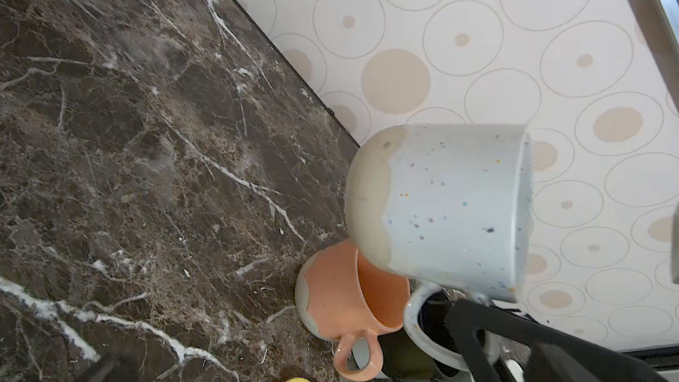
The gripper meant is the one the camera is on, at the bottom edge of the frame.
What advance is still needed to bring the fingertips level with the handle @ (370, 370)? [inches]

6.4

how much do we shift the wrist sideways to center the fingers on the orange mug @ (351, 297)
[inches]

right by 0.8

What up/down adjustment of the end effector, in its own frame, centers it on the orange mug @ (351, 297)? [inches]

down by 7.3

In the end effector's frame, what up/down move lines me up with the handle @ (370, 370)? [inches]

down by 8.9

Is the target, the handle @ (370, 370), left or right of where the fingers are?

right

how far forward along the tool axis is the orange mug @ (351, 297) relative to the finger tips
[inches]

7.9

